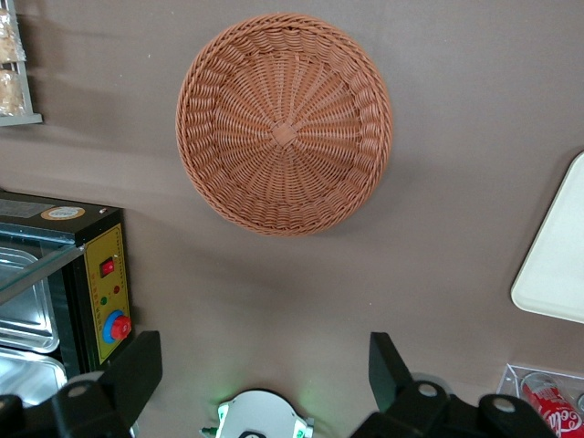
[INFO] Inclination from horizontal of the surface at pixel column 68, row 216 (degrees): 90
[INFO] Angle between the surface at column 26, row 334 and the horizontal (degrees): 24
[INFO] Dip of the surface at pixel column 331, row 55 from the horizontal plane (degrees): 60
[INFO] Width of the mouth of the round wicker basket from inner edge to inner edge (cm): 27.5
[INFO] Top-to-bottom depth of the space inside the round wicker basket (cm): 4.3
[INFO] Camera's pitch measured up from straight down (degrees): 22
